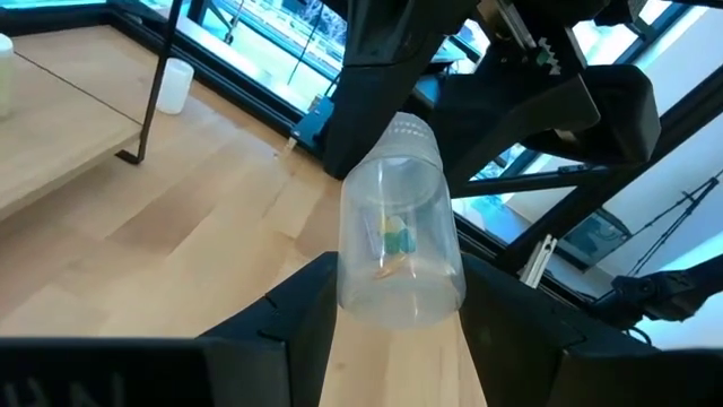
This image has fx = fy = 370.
The surface at (x=559, y=233) further away than the surface at (x=586, y=273)? Answer: No
The surface at (x=29, y=325) further away than the surface at (x=244, y=185)? Answer: No
The surface at (x=517, y=319) further away than the surface at (x=93, y=41)? Answer: No
how far away is the surface at (x=608, y=312) from the camera in this shot
Give it in inches. Answer: 27.0
